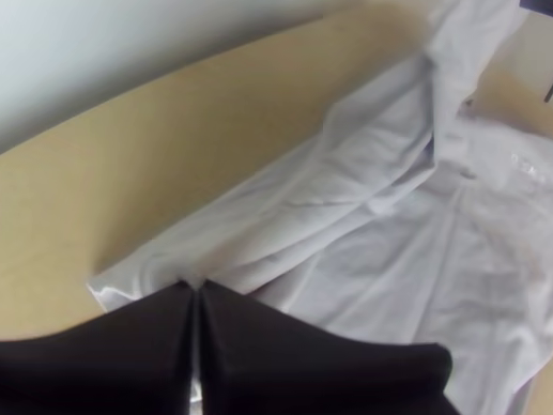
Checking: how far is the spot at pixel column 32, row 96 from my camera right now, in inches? 18.8
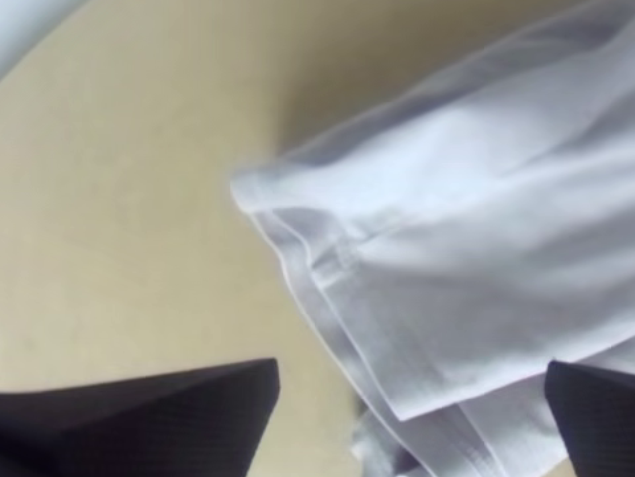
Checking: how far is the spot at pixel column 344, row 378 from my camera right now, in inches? 6.9
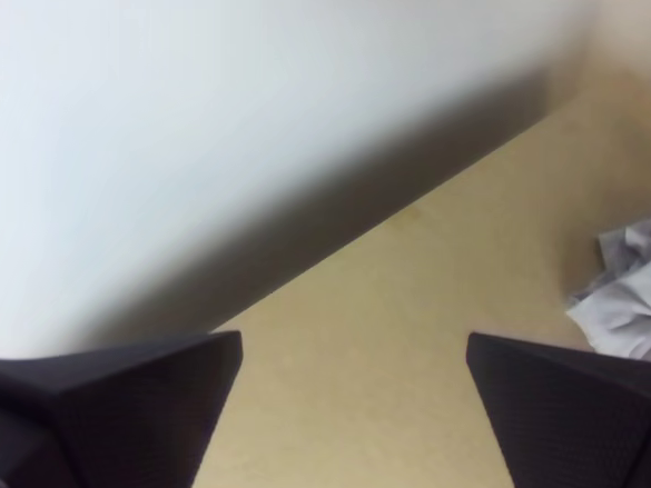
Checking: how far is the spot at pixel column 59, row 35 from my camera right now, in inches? 10.6
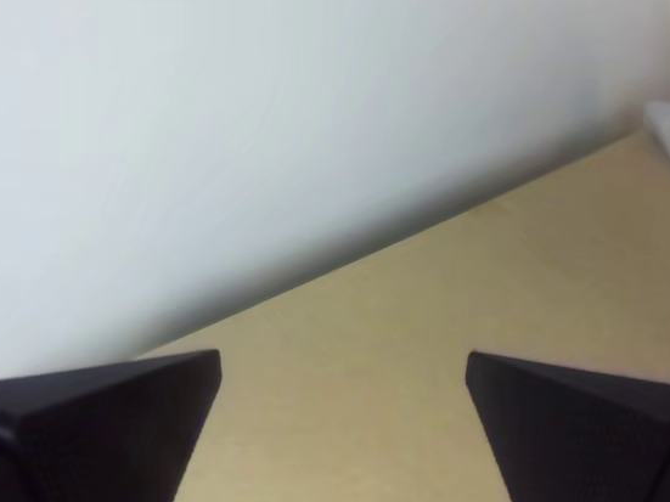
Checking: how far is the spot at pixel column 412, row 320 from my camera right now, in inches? 16.0
